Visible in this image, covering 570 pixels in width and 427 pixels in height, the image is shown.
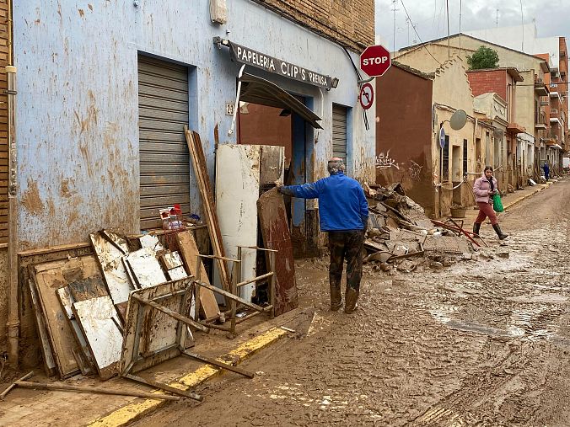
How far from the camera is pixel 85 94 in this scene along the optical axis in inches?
229

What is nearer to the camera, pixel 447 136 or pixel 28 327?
pixel 28 327

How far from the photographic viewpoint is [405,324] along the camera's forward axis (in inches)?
264

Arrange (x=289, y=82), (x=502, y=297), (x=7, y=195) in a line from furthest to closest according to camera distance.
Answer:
(x=289, y=82) > (x=502, y=297) > (x=7, y=195)

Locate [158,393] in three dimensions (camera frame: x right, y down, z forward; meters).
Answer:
(-0.94, 1.35, 4.55)

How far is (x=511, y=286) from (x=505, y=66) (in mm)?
43000

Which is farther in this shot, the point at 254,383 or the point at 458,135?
the point at 458,135

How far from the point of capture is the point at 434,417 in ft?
13.9

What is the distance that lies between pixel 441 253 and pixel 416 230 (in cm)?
162

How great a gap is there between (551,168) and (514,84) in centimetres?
3345

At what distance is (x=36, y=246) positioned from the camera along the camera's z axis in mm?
5310

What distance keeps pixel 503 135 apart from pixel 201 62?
2994cm

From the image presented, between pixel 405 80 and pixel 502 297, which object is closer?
pixel 502 297

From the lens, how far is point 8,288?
5030 mm

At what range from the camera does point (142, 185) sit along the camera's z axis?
689 cm

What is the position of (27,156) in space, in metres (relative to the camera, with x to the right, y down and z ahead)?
(-2.21, -0.49, 5.23)

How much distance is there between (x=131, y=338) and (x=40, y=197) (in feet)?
5.25

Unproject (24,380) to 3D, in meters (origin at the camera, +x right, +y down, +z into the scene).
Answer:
(-2.10, 1.35, 4.91)

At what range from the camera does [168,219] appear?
23.1 ft

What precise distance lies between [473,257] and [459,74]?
12.8 metres

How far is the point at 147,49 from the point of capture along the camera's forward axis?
6.65m

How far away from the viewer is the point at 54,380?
4955mm

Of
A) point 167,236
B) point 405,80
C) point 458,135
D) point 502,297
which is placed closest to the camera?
point 167,236
